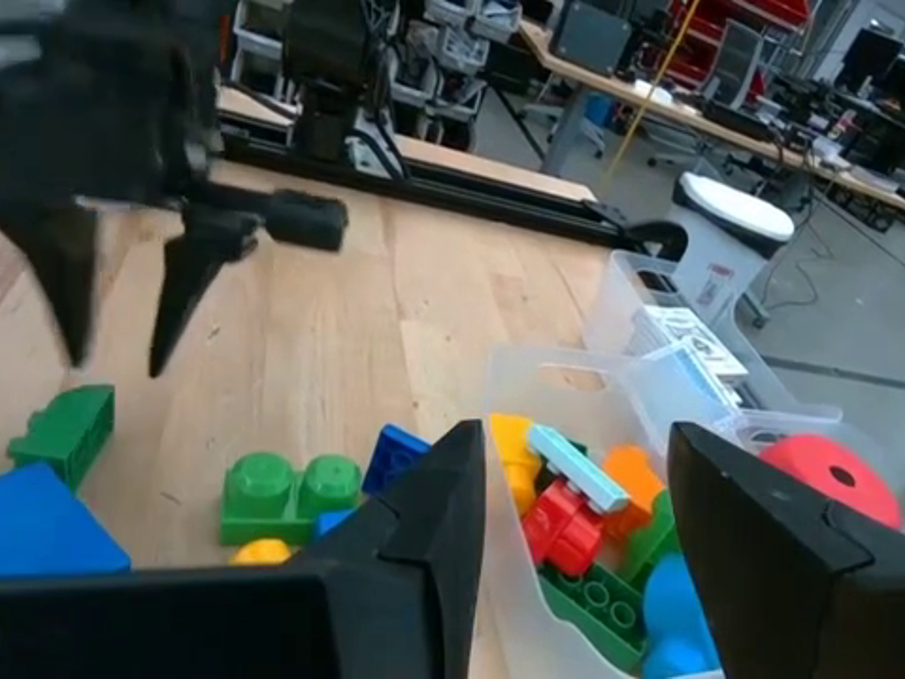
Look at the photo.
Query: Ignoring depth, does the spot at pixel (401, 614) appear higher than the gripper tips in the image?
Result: No.
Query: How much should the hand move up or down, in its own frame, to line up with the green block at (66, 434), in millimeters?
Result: It's 74 millimeters down in the gripper's frame.
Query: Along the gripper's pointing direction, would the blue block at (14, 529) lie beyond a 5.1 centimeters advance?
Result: Yes.
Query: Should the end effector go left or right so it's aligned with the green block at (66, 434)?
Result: Left, no doubt.
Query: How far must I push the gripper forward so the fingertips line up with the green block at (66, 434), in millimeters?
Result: 135 millimeters.
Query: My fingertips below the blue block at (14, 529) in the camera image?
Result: No.
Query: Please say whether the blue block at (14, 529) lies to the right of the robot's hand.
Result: No.
